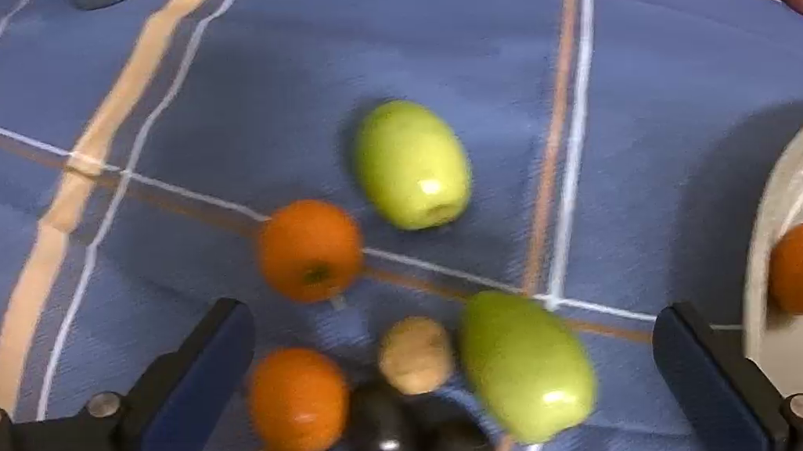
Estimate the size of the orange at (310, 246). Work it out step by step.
True size ≈ 3.5 cm
Opposite edges: (310, 200), (310, 302)
Size in pixels = 302 − 200 = 102 px
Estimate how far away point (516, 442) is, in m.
0.145
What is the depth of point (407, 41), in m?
0.229
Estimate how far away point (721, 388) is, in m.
0.072
